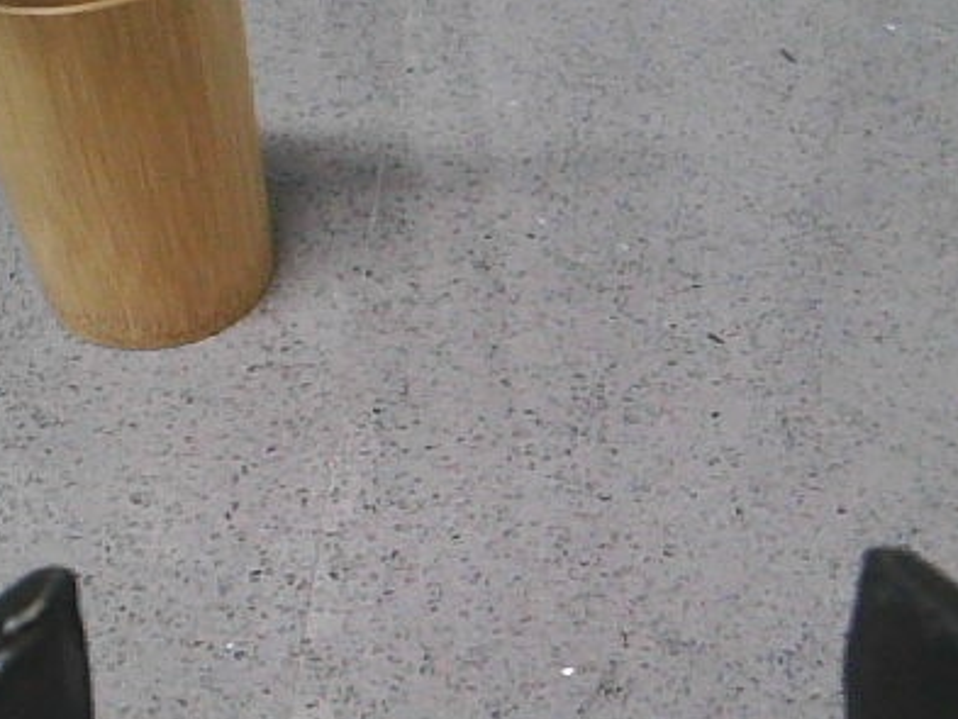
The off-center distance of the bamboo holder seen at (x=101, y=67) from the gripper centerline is 9.9 cm to the left.
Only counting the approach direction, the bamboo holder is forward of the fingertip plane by 21.6 cm.
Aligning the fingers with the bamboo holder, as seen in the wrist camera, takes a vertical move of 2.3 cm up.
